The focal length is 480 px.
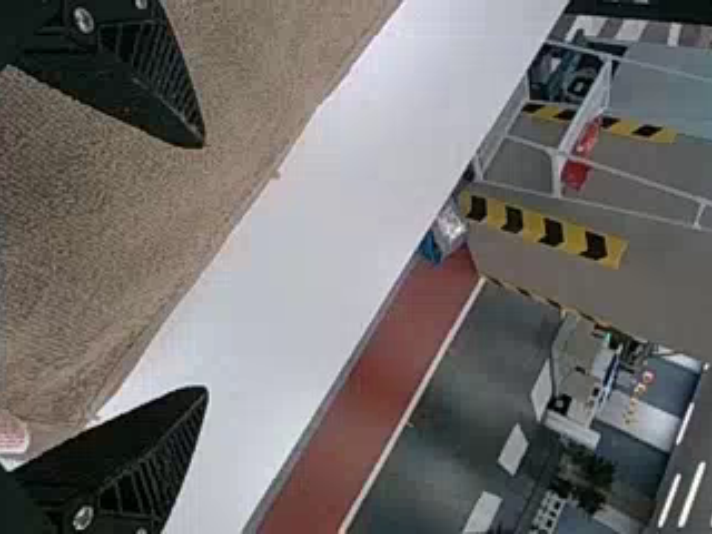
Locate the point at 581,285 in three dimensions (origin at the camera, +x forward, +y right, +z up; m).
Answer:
(2.284, 1.110, -0.093)

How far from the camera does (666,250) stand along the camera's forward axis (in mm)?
1827

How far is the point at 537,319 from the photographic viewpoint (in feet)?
16.02

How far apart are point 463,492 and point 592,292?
11.510 feet

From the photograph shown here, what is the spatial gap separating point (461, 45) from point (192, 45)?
0.828 ft

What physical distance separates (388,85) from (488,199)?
2012mm

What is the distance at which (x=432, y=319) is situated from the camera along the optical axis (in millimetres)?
2726

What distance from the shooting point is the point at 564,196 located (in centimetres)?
201.4

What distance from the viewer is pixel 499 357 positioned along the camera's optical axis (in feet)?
13.72

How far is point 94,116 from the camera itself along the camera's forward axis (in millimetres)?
190

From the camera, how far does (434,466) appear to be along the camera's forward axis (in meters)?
3.81

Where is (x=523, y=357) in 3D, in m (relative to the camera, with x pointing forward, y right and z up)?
(5.045, 1.804, -0.967)

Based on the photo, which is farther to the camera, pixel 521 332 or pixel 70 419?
pixel 521 332

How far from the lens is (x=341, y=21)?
0.883 ft

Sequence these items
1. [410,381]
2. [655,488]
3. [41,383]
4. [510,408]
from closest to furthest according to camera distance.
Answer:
[41,383], [410,381], [510,408], [655,488]

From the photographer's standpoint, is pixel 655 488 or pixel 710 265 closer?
pixel 710 265

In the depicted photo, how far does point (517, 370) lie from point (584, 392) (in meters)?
3.59

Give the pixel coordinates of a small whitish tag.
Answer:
[7, 432]
